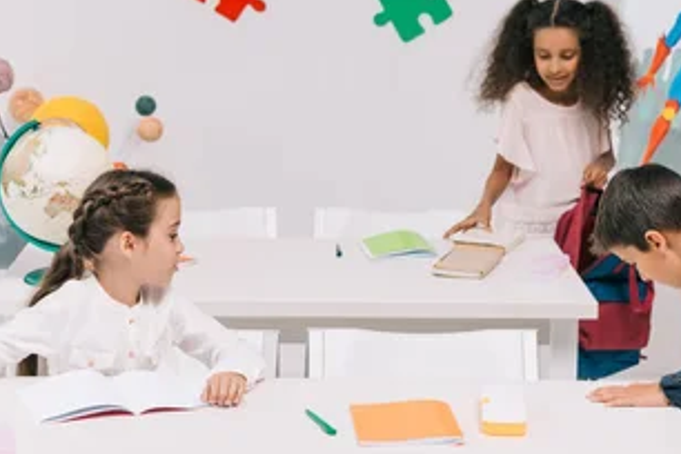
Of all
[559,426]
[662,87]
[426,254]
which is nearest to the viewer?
[559,426]

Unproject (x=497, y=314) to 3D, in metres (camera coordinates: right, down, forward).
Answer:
(0.34, 0.19, 3.31)

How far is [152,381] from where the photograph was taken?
2.63 metres

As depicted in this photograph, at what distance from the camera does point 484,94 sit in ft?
13.8

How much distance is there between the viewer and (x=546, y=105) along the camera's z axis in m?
4.06

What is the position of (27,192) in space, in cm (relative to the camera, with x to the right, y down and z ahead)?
(-61, -7, 302)

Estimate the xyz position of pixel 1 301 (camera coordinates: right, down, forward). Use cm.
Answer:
(-72, 16, 326)

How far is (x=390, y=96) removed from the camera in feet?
16.3

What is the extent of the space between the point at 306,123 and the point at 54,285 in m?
2.27

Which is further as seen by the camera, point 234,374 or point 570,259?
point 570,259

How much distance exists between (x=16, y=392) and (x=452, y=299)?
1.06m

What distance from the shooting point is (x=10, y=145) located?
3.06m

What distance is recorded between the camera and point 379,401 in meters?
2.61

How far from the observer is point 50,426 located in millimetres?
2481

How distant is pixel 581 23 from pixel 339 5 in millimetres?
1070

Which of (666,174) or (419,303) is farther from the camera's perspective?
(419,303)

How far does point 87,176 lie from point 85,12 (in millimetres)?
1970

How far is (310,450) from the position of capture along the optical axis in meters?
2.38

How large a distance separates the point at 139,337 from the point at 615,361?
1.53m

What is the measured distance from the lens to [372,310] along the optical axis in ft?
10.9

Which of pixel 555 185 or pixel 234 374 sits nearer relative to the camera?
pixel 234 374

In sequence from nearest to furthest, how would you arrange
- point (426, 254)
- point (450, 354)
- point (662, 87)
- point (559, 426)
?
1. point (559, 426)
2. point (450, 354)
3. point (426, 254)
4. point (662, 87)

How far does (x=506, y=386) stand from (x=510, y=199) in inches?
61.4
